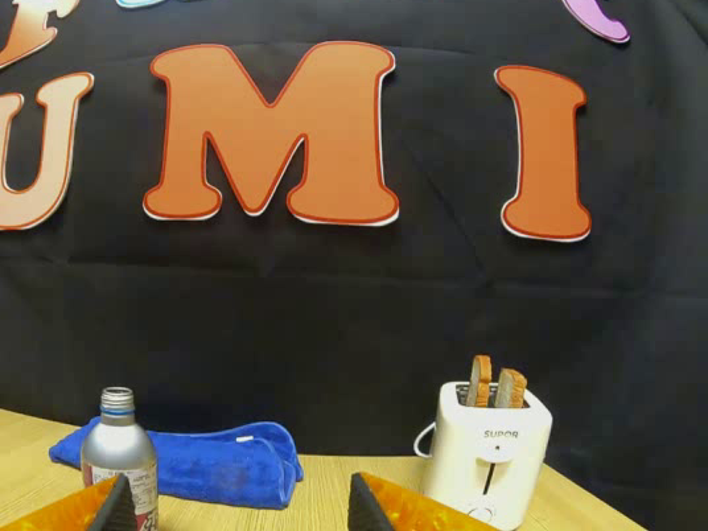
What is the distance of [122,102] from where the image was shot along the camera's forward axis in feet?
1.916

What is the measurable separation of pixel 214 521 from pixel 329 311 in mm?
353

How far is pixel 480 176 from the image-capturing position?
2.006 feet

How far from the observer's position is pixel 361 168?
601mm

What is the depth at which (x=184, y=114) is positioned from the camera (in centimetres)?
58.5

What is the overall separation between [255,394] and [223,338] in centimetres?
10.7

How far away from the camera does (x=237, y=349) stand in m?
0.593

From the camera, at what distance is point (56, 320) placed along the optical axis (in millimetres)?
560

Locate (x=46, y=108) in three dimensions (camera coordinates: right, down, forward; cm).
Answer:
(-51.2, -33.7, 56.5)

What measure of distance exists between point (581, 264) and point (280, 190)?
0.479m

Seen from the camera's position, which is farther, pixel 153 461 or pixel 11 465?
pixel 11 465

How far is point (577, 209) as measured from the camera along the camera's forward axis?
1.991ft

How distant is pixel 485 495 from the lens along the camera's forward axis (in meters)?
0.355

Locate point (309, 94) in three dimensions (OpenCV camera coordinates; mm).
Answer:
(-52, -293, 601)

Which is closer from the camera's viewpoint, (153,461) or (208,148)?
(153,461)

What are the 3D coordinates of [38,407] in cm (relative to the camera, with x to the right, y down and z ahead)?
(-53.0, 27.9, 55.0)

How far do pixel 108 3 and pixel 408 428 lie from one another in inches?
40.88

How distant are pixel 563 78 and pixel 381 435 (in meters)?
0.742

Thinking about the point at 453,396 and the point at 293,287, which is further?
the point at 293,287

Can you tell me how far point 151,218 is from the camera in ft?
1.904

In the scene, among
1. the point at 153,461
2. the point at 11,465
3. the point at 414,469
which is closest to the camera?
the point at 153,461

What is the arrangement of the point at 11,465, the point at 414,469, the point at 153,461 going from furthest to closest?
the point at 414,469 → the point at 11,465 → the point at 153,461

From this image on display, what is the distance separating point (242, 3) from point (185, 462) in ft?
2.781
